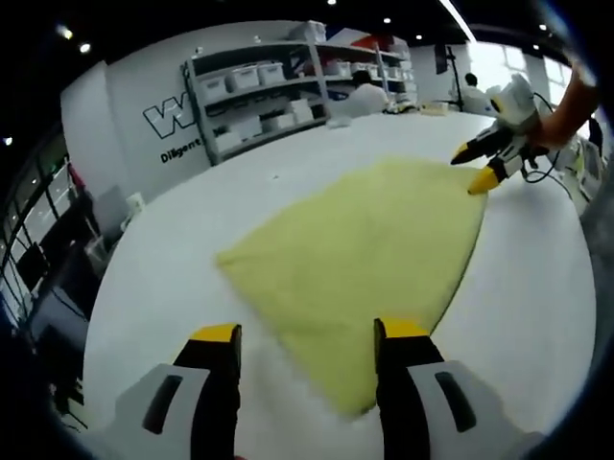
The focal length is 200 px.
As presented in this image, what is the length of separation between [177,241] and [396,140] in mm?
598

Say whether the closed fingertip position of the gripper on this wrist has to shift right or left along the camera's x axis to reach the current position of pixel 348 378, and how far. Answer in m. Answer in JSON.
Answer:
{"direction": "right", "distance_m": 0.025}

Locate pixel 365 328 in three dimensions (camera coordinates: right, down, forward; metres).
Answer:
(0.037, 0.067, 0.123)

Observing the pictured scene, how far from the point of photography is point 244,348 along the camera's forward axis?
129mm

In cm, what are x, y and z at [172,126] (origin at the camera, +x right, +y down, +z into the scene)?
(-163.5, -122.3, 175.6)

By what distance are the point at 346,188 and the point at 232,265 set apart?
0.646ft

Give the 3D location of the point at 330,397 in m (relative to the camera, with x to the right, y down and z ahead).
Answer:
(0.011, 0.099, 0.090)

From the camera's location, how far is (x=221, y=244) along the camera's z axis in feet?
0.84

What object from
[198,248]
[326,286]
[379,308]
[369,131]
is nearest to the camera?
[379,308]

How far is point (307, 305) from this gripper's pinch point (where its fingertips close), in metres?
0.03

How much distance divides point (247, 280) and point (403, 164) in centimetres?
32.9

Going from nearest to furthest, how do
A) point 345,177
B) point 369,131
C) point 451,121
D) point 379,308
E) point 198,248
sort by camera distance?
point 379,308
point 198,248
point 345,177
point 369,131
point 451,121

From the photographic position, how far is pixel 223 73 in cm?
181.5

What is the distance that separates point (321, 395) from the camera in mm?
92

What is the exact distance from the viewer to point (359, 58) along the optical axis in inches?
103.87

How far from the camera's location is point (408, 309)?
126mm

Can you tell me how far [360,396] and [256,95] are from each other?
2.97 meters

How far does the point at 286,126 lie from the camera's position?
2.17 m

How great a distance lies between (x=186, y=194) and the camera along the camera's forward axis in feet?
1.87

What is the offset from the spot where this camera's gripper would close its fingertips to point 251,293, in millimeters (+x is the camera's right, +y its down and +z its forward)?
(-51, 7, 48)

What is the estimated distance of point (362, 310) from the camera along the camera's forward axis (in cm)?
13.6

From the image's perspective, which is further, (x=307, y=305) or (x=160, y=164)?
(x=160, y=164)

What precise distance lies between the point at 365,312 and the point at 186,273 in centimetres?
21.4

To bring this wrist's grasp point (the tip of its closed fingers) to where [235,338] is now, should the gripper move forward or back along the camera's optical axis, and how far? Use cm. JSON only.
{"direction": "back", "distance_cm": 3.5}

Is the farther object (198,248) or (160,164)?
(160,164)

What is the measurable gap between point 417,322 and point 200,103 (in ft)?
6.96
